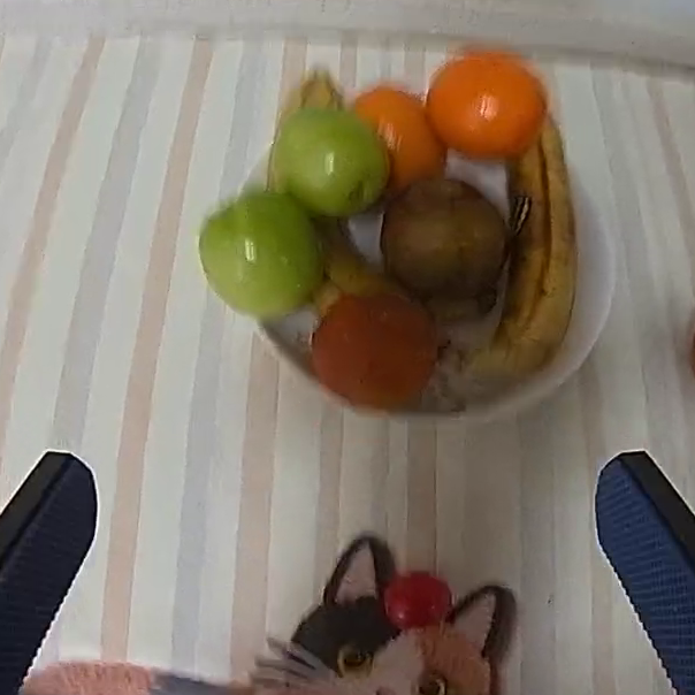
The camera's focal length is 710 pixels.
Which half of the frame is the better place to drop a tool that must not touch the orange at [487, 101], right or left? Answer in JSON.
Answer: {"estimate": "left"}
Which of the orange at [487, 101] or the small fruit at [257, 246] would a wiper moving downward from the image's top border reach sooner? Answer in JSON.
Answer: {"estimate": "the orange"}
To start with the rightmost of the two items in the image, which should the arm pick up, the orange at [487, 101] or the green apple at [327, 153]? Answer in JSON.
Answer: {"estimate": "the orange"}
